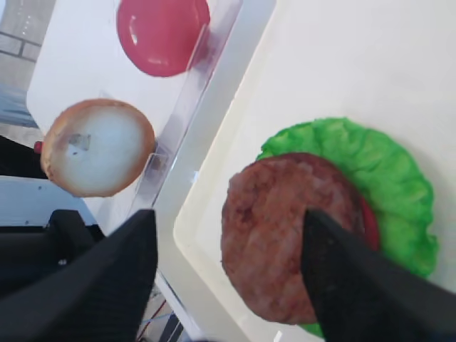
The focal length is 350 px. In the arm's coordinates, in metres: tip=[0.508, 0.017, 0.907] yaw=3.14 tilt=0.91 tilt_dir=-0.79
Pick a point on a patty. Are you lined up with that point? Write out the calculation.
Patty: pixel (271, 195)
Spot straight below the gripper: (357, 234)
Error right in the image ≈ -0.024 m
Error up in the image ≈ 0.019 m
Image right, in the arm's axes = (cos(yaw), sin(yaw)) = (cos(3.14), sin(3.14)) = (-1.000, 0.002)
Image up, in the arm's axes = (-sin(yaw), cos(yaw)) = (-0.002, -1.000)
Move = error right × image right + error up × image up = -0.024 × (-1.000, 0.002) + 0.019 × (-0.002, -1.000) = (0.024, -0.019) m
Target = tip + move = (0.508, 0.017) + (0.024, -0.019) = (0.532, -0.002) m
Distance to move = √(0.024² + (-0.019)²) = 0.031 m
Lined up (within 0.02 m)? 0.031 ≥ 0.02, so no
